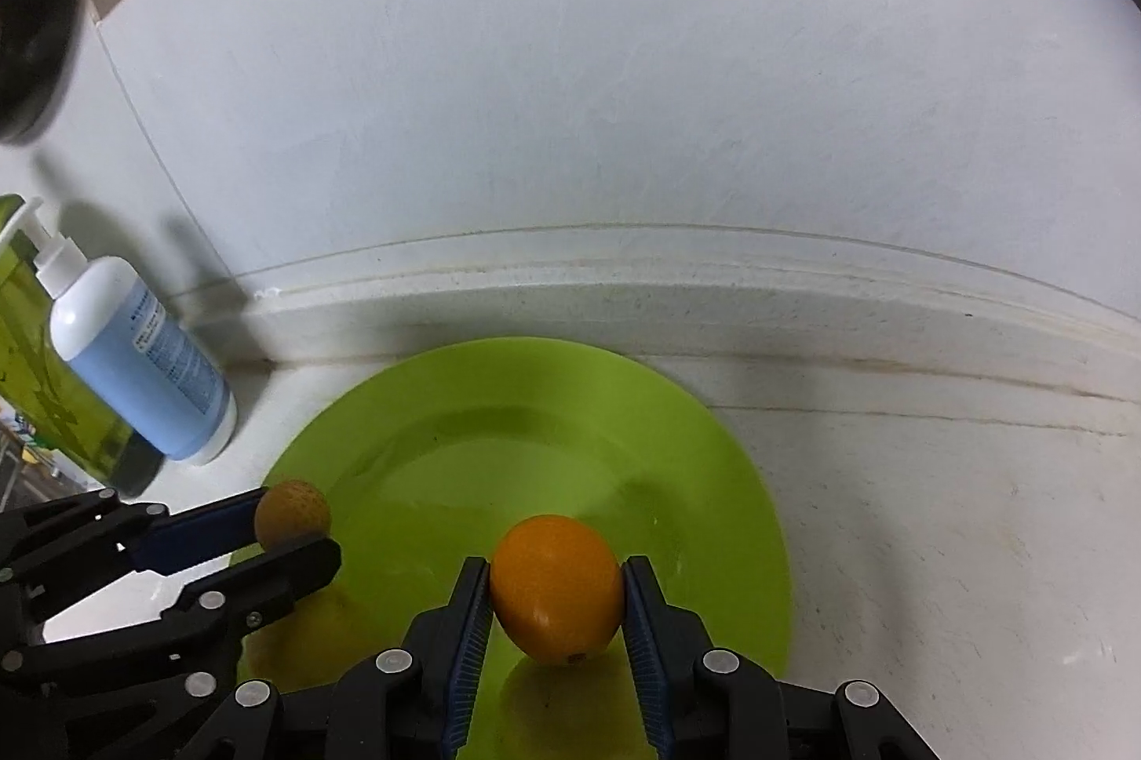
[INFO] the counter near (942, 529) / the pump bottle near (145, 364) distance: 374 millimeters
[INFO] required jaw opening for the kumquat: 31 millimeters
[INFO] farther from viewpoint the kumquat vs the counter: the counter
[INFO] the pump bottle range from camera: 172 millimeters
